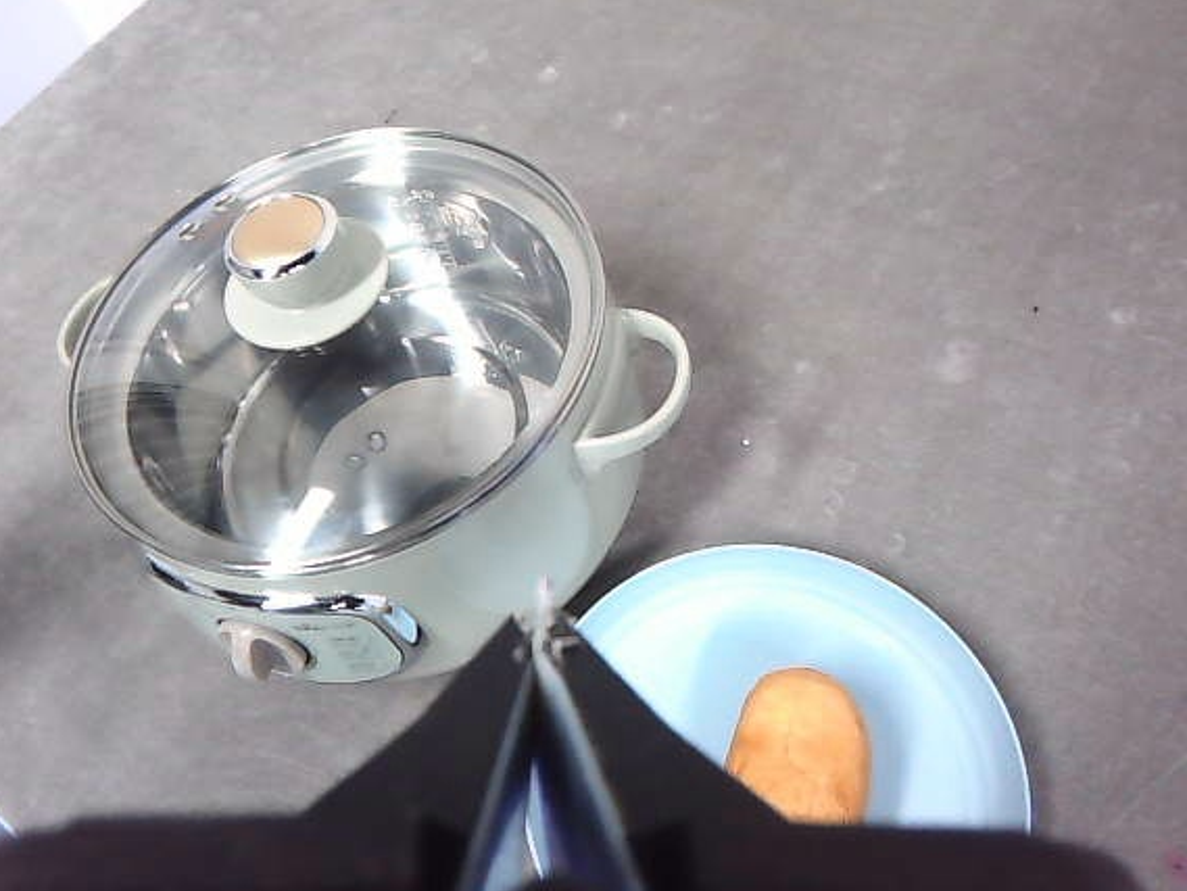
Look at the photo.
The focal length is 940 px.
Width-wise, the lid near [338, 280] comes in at 0.237 metres.
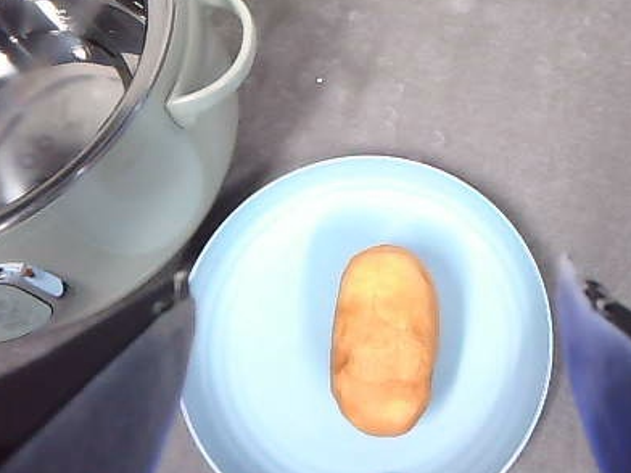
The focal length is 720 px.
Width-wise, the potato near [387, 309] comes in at 0.051 metres.
